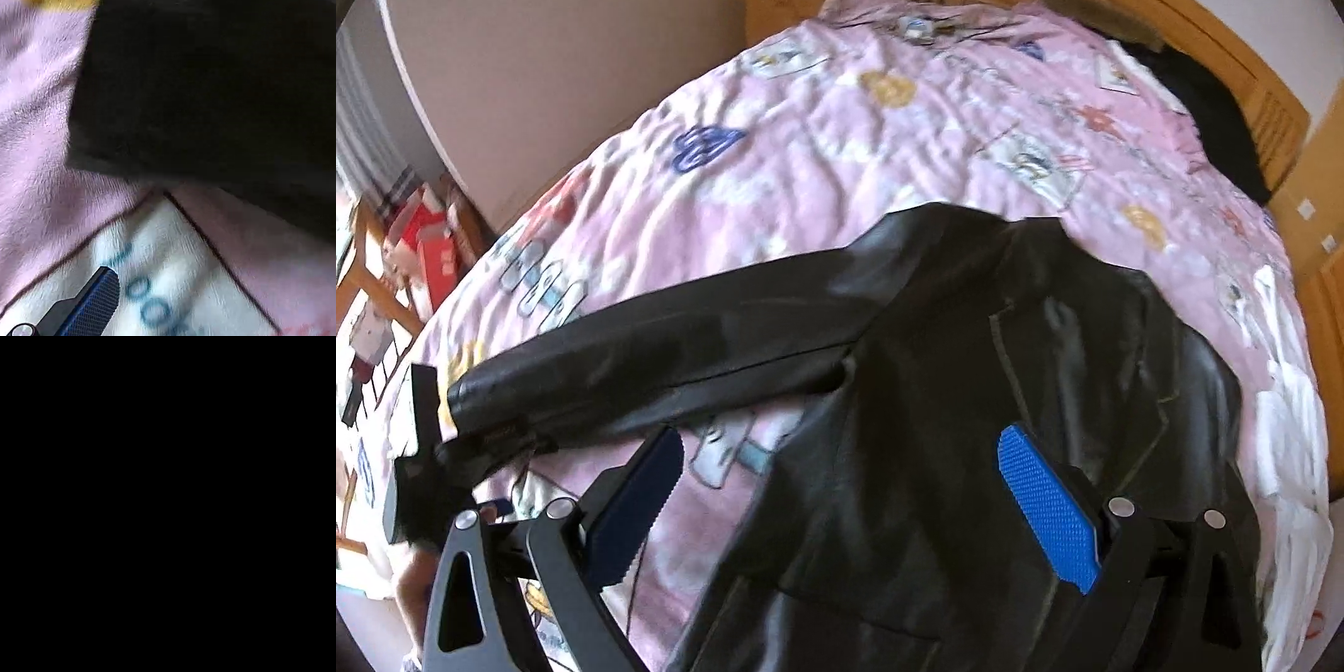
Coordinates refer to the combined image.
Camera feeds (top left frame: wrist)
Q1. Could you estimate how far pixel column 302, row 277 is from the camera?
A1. roughly 5.4 inches

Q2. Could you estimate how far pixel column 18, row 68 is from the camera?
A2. roughly 5.4 inches

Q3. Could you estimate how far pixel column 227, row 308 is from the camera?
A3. roughly 5.4 inches

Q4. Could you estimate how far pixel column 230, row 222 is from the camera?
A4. roughly 5.5 inches

